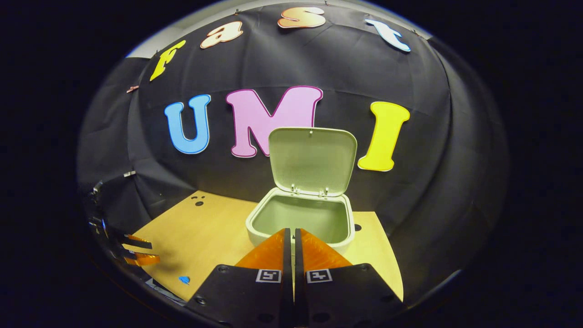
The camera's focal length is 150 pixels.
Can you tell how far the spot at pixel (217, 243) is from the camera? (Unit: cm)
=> It's roughly 43.6cm from the lens.
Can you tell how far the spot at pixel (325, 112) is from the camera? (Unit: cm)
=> It's roughly 43.7cm from the lens.
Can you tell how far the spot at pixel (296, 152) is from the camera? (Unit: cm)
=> It's roughly 33.7cm from the lens.
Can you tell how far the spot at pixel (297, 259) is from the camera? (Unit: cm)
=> It's roughly 8.7cm from the lens.
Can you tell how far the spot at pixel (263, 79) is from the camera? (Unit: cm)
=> It's roughly 41.0cm from the lens.
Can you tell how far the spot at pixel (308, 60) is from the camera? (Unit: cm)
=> It's roughly 35.7cm from the lens.
